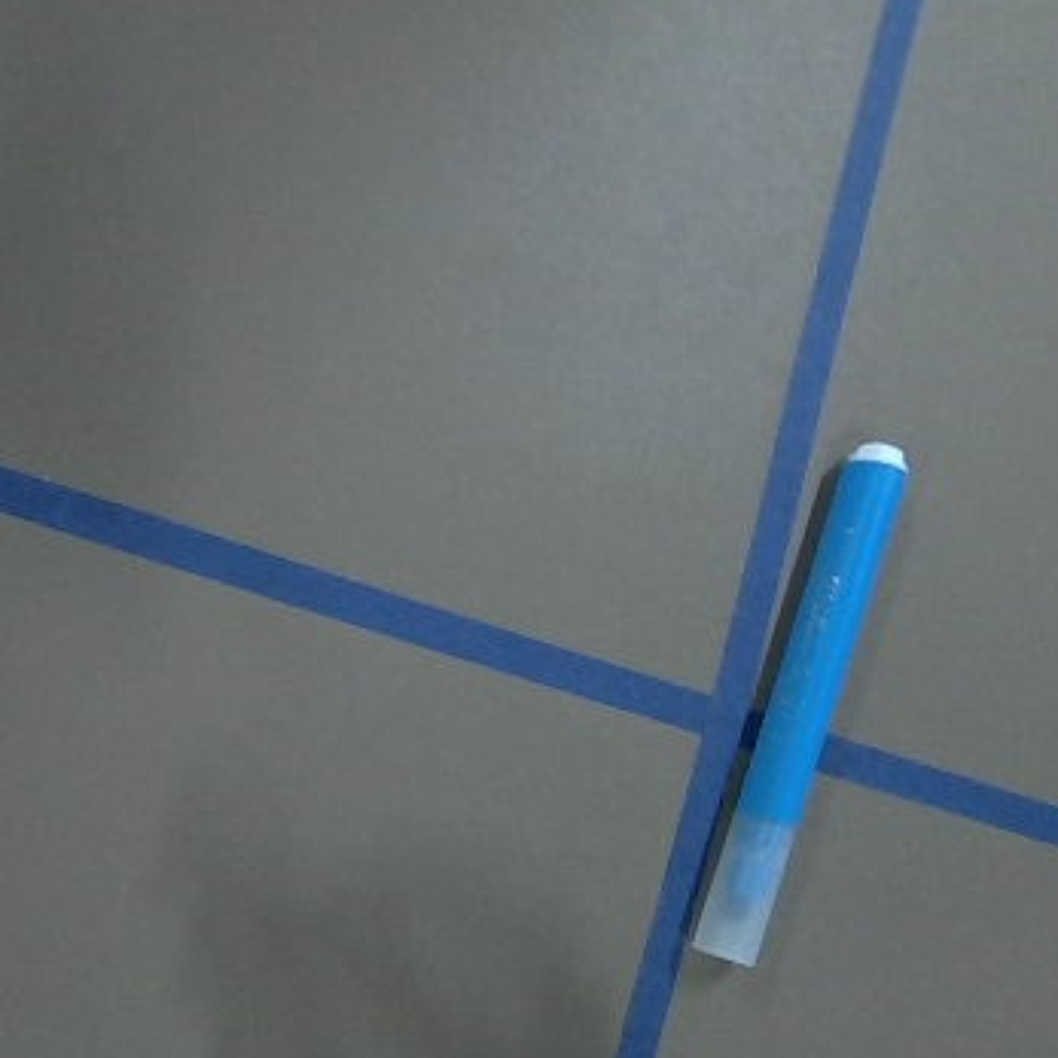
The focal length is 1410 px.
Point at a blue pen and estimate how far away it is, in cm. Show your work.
Location: (836, 596)
Endpoints: (722, 955), (883, 446)
Apparent span = sqrt((883 - 722)^2 + (955 - 446)^2) = 534 px
True span: about 12.4 cm
Depth = focal length * true span / apparent span = 1410 * 12.4 / 534 = 32.7 cm
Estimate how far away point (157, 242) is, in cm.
30.6
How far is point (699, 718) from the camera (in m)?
0.330
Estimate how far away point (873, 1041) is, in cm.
33.7
